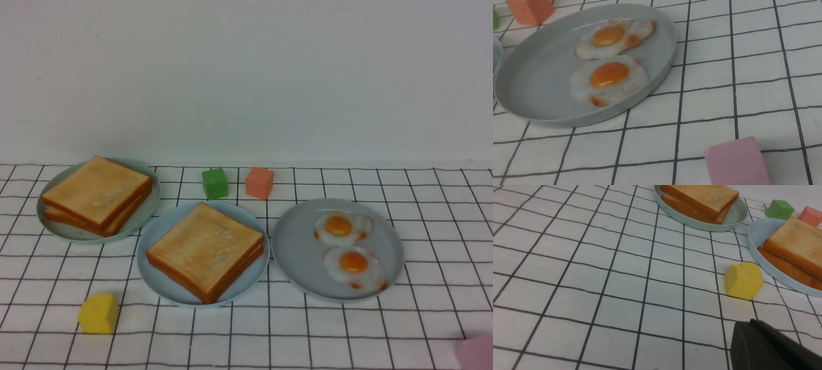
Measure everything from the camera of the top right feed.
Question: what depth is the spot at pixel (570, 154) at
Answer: approx. 34.4 centimeters

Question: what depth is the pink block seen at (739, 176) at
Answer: approx. 23.9 centimeters

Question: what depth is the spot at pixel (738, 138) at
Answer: approx. 31.0 centimeters

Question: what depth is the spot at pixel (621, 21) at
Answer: approx. 47.5 centimeters

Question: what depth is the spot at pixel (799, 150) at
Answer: approx. 28.5 centimeters

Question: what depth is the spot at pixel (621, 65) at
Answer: approx. 40.7 centimeters

